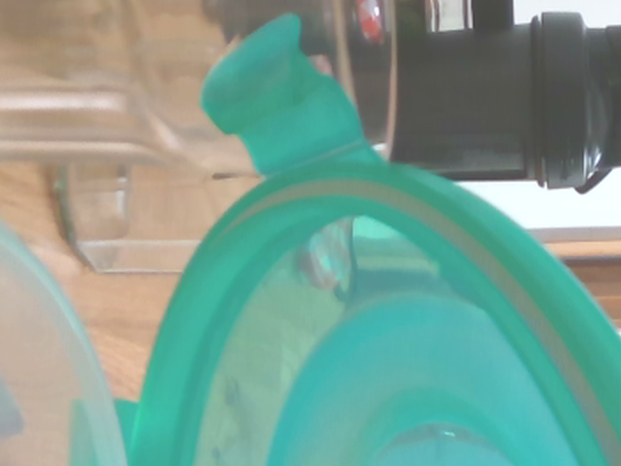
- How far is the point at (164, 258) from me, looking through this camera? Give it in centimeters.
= 48.5
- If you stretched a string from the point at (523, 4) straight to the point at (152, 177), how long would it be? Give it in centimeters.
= 32.2
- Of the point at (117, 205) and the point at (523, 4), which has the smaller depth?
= point at (117, 205)
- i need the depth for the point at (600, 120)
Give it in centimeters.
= 56.1
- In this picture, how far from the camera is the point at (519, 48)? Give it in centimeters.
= 56.4
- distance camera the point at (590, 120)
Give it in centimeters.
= 55.2
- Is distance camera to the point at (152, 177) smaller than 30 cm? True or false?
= false
